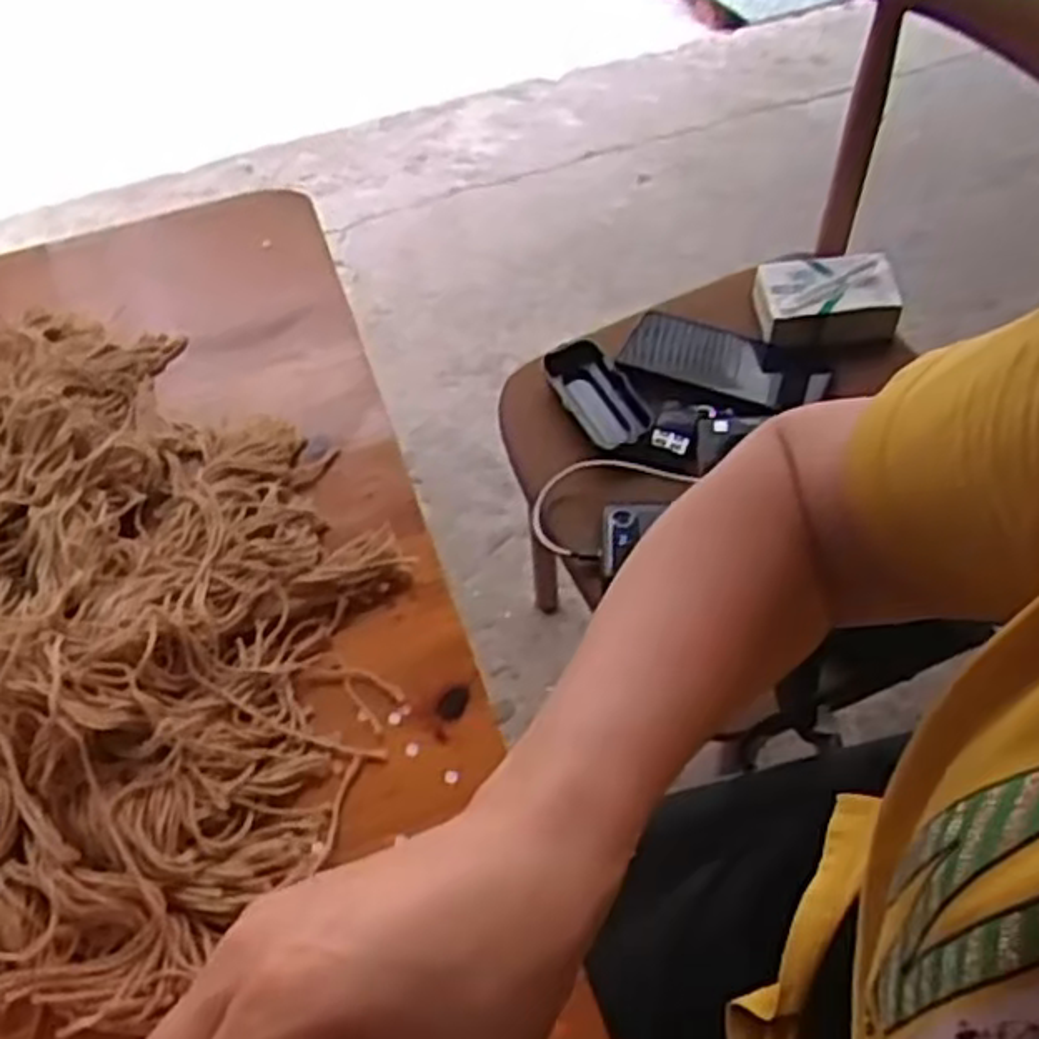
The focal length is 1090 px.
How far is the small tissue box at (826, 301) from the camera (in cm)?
93.0
